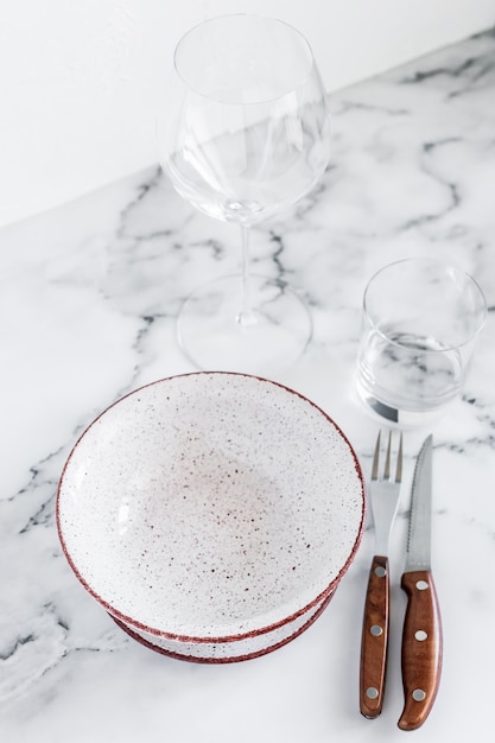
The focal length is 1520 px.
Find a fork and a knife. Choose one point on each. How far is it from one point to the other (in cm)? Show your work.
Fork: at (379, 583), depth ≈ 92.1 cm
Knife: at (419, 604), depth ≈ 91.2 cm
Gap across the image ≈ 2.6 cm
Depth gap = 92.1 - 91.2 = 0.9 cm
Total distance = √(gap across the image² + depth gap²) = √(2.6² + 0.9²) = 2.8 cm
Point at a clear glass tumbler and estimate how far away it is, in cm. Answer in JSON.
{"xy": [417, 338], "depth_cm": 108.9}
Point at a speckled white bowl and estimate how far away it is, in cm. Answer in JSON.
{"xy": [211, 513], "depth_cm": 96.3}
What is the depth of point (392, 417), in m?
1.029
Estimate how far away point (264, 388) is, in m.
0.963
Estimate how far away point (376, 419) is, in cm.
103.3
